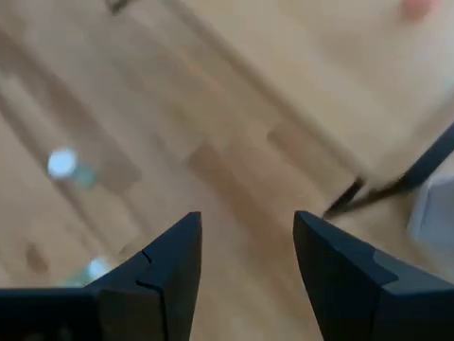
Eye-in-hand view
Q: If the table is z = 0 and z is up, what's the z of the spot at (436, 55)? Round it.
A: 0 centimetres
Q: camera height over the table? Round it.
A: 35 centimetres
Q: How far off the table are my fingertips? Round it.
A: 24 centimetres
